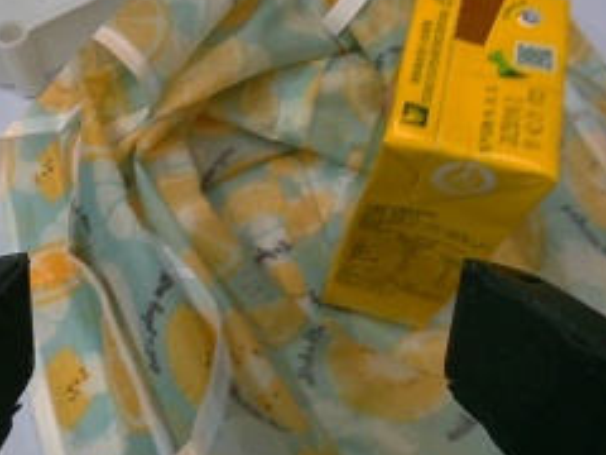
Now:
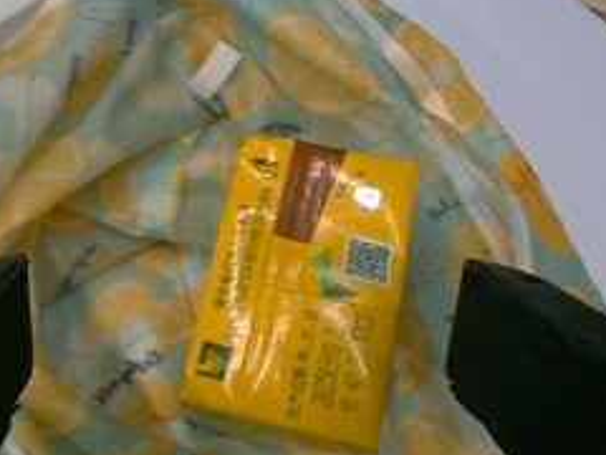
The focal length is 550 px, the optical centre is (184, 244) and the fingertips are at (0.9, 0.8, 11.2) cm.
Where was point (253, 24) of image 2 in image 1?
out of view
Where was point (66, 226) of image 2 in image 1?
[207, 132]
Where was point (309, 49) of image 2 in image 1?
out of view
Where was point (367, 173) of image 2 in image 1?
[528, 2]
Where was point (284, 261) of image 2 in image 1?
[464, 56]
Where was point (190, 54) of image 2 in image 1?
out of view
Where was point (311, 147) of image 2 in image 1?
out of view
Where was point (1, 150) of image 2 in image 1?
[183, 34]
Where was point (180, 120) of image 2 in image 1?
[316, 44]
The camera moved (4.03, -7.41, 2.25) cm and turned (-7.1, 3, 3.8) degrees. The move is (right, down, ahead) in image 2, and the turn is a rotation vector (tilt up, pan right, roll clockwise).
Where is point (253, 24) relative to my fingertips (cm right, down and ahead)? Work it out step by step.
Match in image 1: out of view, so can't triangulate
Depth ≈ 19.6 cm
Right of the camera = (x - centre x) * depth / focal length = (253 - 184) * 19.6 / 550 = 2.5 cm
Down from the camera = (y - centre y) * depth / focal length = (24 - 244) * 19.6 / 550 = -7.8 cm
Offset = (right, down, depth) - fingertips = (2.5, -7.8, 19.6) - (0.9, 0.8, 11.2) = (1.6, -8.6, 8.4) cm
Would closing now pinch that exact spot? no
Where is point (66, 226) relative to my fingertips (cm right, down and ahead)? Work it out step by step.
Match in image 1: (207, 132)
Lens distortion: small
Without the rotation = (207, 132) rotated by (7.1, -3, -3.8) degrees = (168, 59)
Parallax in y = 59 - 226 = -167 px
Pixels from centre = 59 - 244 = -185 px
Depth = (focal length * move down - pixels from centre * move ahead) / parallax = (550 * (-7.41) - (-185) * 2.25) / (-167) = (-4075.5 - (-416.25)) / (-167) = -3659.25 / (-167) = 21.9 cm
Right of the camera = (x - centre x) * depth / focal length = (66 - 184) * 21.9 / 550 = -4.7 cm
Down from the camera = (y - centre y) * depth / focal length = (226 - 244) * 21.9 / 550 = -0.7 cm
Offset = (right, down, depth) - fingertips = (-4.7, -0.7, 21.9) - (0.9, 0.8, 11.2) = (-5.6, -1.5, 10.7) cm
Would closing now pinch that exact spot? no
